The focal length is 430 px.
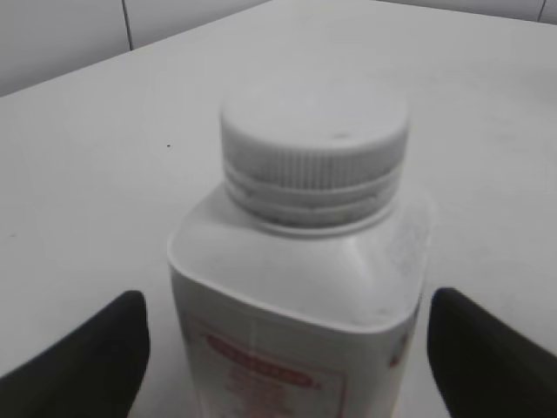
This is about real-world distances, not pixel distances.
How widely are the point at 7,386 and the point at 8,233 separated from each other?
0.202 metres

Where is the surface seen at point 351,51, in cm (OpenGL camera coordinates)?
(8.1, 16.9, -50.0)

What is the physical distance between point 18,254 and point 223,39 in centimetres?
37.2

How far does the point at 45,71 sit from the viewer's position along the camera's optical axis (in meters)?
0.429

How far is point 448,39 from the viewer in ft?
1.909

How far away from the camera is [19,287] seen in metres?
0.217

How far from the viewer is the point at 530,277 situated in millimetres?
233

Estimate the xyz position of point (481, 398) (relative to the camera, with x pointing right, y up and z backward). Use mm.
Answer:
(43, -43, -92)

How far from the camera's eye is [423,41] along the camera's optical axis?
56.2 cm

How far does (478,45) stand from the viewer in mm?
580

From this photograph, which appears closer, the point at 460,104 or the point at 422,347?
the point at 422,347

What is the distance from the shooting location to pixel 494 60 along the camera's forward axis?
537mm

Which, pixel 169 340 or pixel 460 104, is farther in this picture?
pixel 460 104

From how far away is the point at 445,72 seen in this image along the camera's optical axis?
47.9 centimetres

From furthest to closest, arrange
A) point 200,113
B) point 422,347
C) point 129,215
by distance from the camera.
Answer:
point 200,113 > point 129,215 > point 422,347

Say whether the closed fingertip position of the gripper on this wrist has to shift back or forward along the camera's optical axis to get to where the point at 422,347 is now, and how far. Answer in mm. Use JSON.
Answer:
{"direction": "forward", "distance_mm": 71}

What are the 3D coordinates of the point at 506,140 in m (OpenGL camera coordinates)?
(0.191, 0.047, -0.364)

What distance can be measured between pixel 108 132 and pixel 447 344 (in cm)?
30.1

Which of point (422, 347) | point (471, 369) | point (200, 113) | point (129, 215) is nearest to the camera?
point (471, 369)

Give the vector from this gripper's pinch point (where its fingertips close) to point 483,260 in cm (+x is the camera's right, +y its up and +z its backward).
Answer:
(10.9, -0.3, -11.7)

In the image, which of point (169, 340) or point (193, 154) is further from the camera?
point (193, 154)

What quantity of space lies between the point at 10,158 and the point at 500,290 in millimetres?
319

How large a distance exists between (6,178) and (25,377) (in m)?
0.247

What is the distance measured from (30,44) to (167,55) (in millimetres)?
131

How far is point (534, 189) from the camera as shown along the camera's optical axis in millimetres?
307

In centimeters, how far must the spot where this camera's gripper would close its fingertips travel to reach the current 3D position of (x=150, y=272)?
13.3

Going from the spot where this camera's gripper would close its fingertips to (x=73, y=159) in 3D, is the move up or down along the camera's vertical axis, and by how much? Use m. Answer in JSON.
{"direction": "up", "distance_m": 0.058}
